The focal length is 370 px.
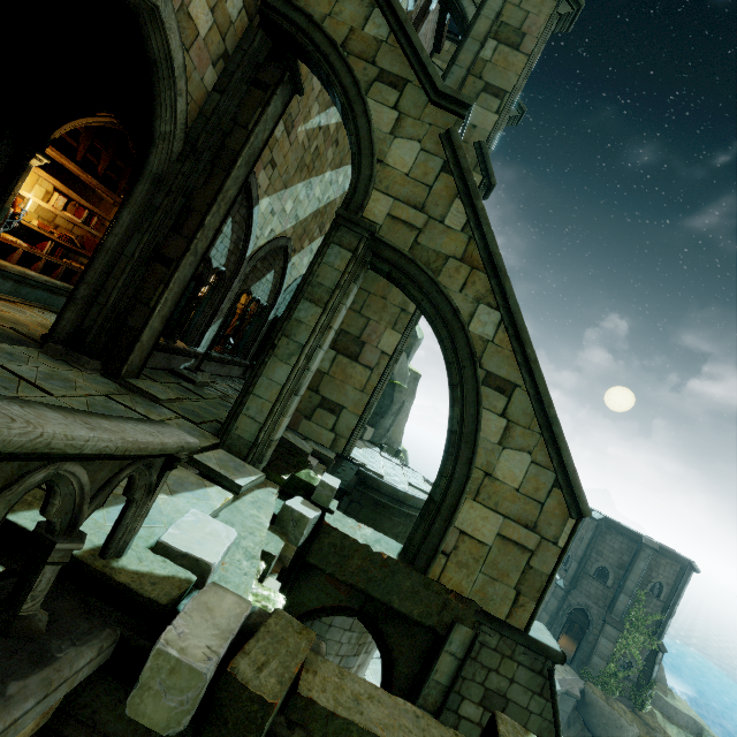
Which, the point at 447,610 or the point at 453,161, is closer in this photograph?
the point at 447,610

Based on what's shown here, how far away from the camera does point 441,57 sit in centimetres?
2039

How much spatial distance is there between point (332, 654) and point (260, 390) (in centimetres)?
904

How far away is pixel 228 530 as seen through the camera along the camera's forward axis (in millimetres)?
3650

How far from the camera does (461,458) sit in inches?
254

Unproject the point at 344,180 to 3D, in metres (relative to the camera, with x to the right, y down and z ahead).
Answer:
(-1.03, -8.19, 16.03)

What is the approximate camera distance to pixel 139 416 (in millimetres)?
5727

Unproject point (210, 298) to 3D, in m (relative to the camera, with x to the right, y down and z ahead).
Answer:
(-4.55, -2.00, 10.58)

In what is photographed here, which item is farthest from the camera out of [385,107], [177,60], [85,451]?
[385,107]

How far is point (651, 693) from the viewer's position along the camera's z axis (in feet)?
77.5

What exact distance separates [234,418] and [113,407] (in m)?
1.76

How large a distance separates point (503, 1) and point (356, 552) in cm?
1592

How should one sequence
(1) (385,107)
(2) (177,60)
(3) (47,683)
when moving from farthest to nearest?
(1) (385,107), (2) (177,60), (3) (47,683)

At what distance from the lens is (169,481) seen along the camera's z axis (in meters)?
4.39

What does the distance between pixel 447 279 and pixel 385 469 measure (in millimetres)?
7780

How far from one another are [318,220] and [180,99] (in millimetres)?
9267

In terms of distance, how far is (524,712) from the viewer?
614cm

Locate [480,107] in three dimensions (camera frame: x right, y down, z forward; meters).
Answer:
(3.41, -7.92, 11.20)

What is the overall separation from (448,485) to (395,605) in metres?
2.18

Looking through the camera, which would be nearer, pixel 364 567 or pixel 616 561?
pixel 364 567

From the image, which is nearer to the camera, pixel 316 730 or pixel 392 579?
pixel 316 730

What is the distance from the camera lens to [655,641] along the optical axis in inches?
929

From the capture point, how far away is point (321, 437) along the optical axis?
10648 mm
